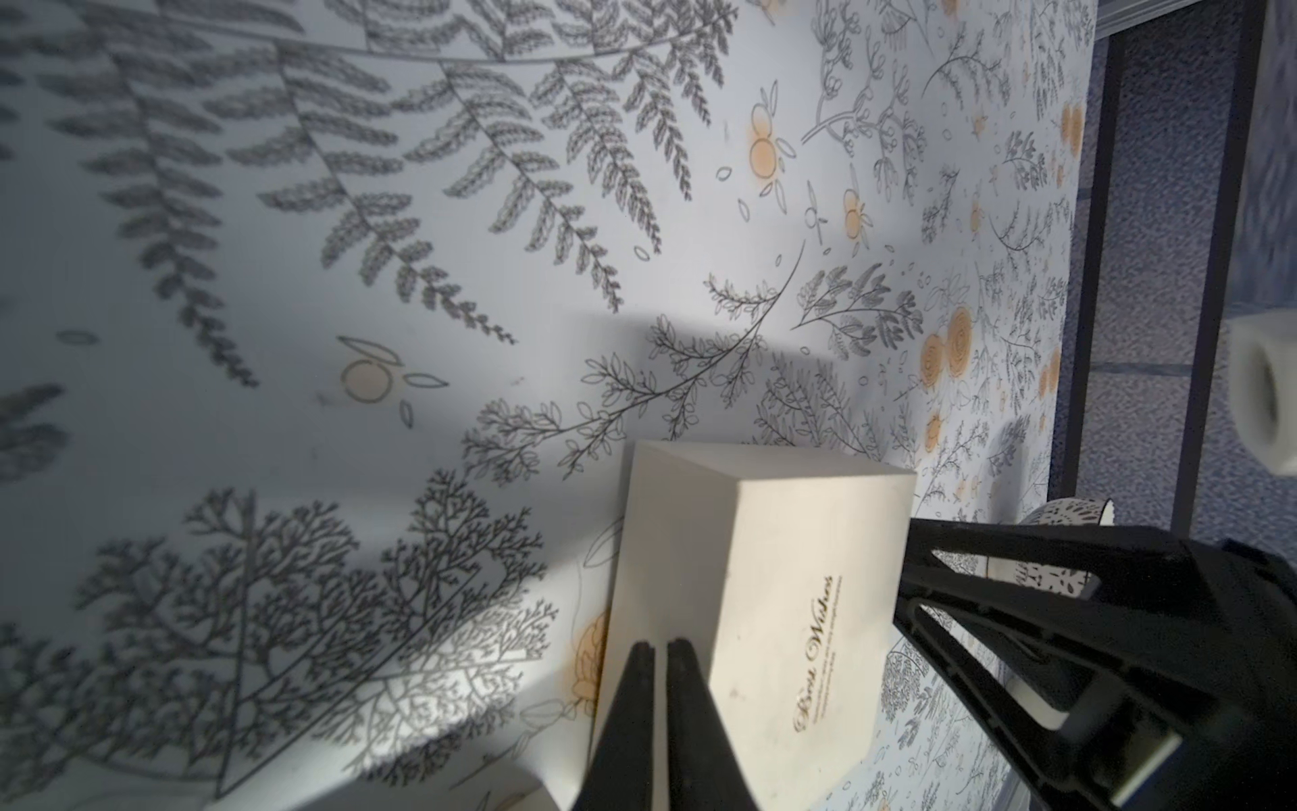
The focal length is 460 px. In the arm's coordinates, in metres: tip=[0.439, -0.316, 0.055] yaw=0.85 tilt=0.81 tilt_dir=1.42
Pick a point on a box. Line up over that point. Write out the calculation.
Box: pixel (763, 536)
Spot straight below the gripper: (580, 608)
Error right in the image ≈ 0.020 m
Error up in the image ≈ 0.024 m
Image right, in the arm's axes = (cos(yaw), sin(yaw)) = (cos(0.85), sin(0.85)) = (0.660, 0.751)
Image up, in the arm's axes = (-sin(yaw), cos(yaw)) = (-0.751, 0.660)
Move = error right × image right + error up × image up = 0.020 × (0.660, 0.751) + 0.024 × (-0.751, 0.660) = (-0.005, 0.031) m
New position = tip + move = (0.439, -0.316) + (-0.005, 0.031) = (0.434, -0.285) m
Length of the move = √((-0.005)² + 0.031²) = 0.031 m
Lined up before moving (within 0.02 m)? 0.031 ≥ 0.02, so no
